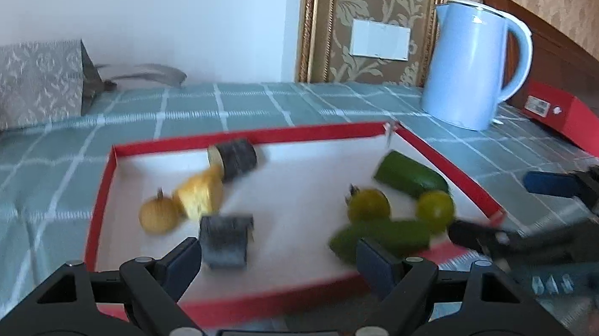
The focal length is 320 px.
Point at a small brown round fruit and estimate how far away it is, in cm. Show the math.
Pixel: (159, 214)
Opposite edges: (146, 201), (172, 229)
Size in the image = sqrt((172 - 146)^2 + (229 - 201)^2) = 38 px
True size ≈ 2.7 cm
Depth = focal length * true size / size in the image = 320 * 2.7 / 38 = 22.7 cm
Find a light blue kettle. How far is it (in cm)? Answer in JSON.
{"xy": [462, 94], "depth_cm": 49.2}
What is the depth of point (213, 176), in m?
0.249
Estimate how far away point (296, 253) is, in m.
0.220
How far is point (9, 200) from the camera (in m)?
0.230
